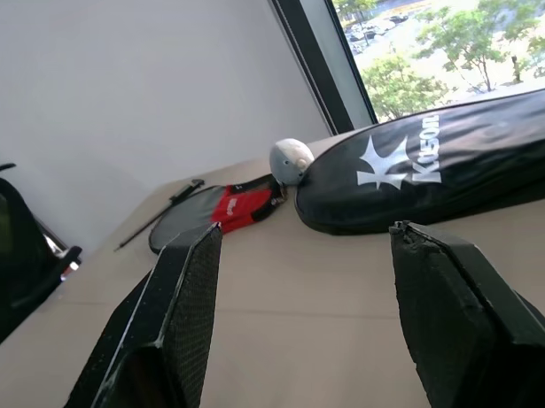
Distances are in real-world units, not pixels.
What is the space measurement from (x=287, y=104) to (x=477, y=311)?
2.588 feet

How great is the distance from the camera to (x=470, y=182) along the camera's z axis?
30.9 cm

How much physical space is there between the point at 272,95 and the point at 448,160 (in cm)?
55.5

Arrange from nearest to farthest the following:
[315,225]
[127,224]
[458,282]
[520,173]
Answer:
[458,282] < [520,173] < [315,225] < [127,224]

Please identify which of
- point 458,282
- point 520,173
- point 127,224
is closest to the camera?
point 458,282

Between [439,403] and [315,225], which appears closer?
[439,403]

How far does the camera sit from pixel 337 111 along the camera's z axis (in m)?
0.77

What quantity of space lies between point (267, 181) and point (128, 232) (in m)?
0.36

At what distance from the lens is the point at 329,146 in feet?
1.92

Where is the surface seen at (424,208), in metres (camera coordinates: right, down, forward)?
(0.142, 0.004, 0.327)

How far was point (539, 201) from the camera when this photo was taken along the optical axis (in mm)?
283

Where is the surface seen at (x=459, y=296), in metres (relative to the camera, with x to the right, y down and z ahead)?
(0.034, 0.017, 0.064)

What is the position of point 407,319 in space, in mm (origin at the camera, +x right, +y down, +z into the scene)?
(35, 31, 91)

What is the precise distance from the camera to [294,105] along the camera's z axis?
80.8 cm

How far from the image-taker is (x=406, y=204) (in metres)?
0.34

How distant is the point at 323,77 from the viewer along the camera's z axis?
75.2 centimetres

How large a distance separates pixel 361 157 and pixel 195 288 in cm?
40.7

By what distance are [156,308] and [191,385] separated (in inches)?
0.75

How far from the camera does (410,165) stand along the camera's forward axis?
373 mm

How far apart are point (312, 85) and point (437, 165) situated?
489 millimetres

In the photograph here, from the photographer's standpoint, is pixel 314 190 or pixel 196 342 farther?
pixel 314 190

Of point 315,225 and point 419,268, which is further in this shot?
point 315,225

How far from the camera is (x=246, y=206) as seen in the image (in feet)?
1.75
